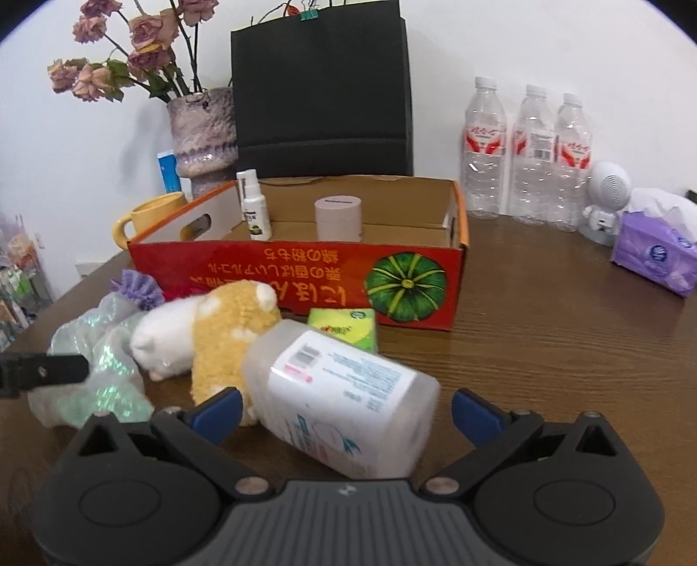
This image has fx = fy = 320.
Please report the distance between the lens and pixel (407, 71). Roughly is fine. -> About 32 centimetres.
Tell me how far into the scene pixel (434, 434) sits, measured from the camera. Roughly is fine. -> About 17 centimetres.
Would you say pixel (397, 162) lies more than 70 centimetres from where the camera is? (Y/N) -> N.
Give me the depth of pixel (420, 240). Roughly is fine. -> About 39 centimetres.
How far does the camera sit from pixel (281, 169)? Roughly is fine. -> About 43 centimetres.
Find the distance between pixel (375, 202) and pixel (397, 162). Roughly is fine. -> About 6 centimetres.
